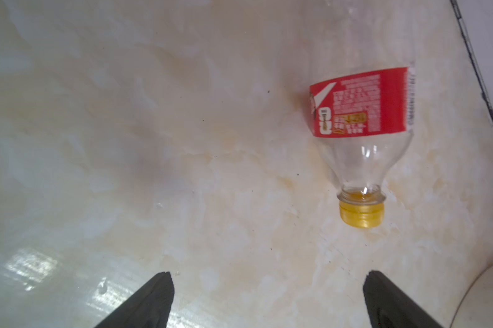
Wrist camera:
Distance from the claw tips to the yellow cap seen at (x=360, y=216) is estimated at 8.2 centimeters.
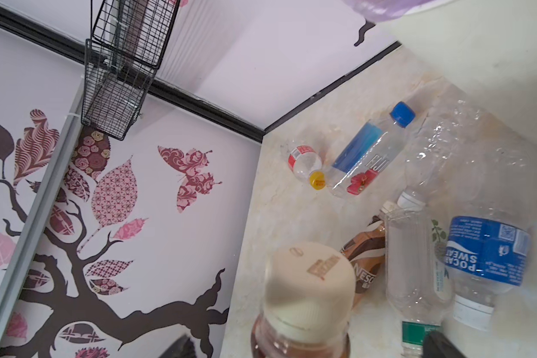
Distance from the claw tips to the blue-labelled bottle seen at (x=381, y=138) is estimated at 36.7 centimeters.
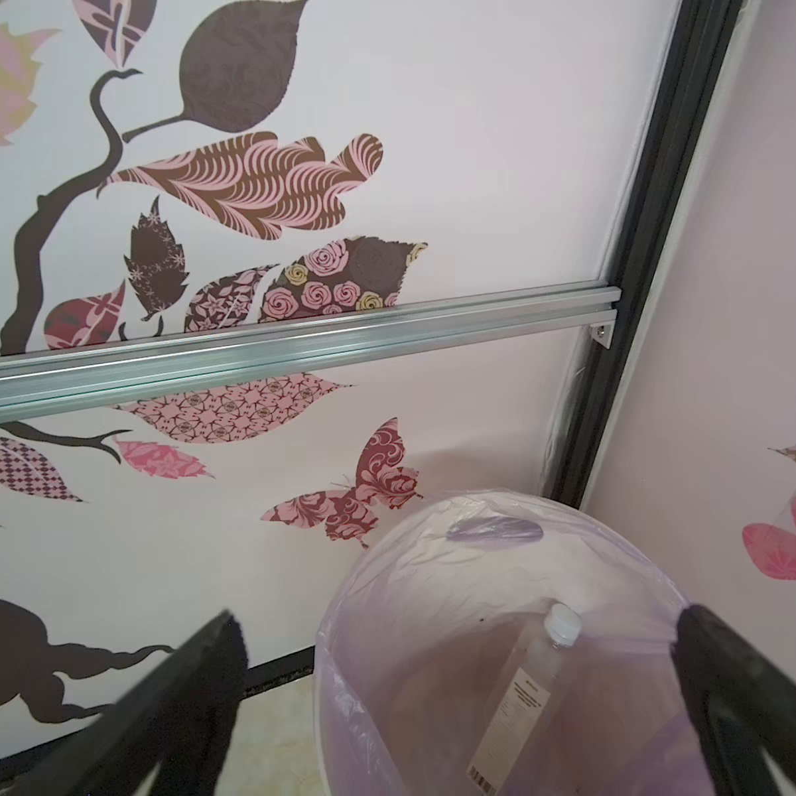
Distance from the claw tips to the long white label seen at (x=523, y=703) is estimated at 41.3 centimeters.
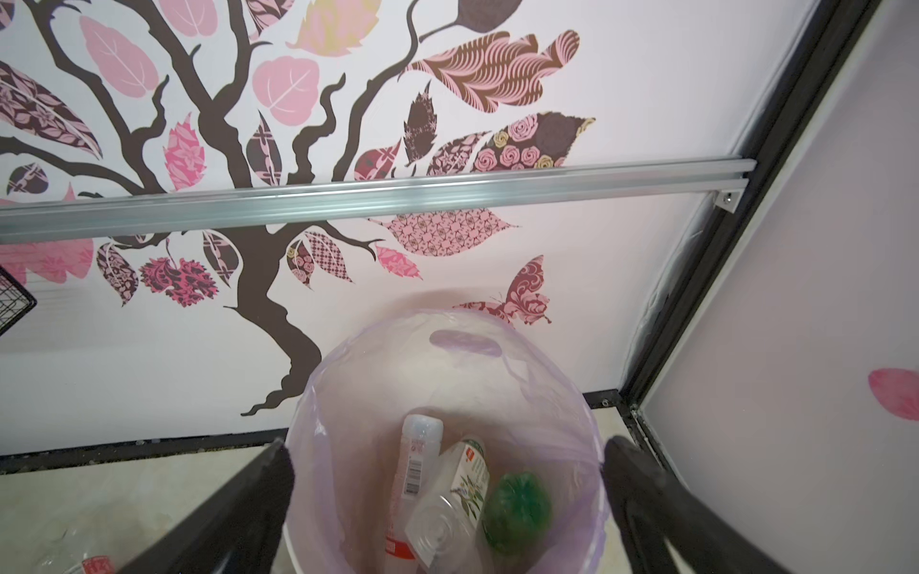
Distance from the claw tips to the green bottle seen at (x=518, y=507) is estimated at 31.5 centimeters.
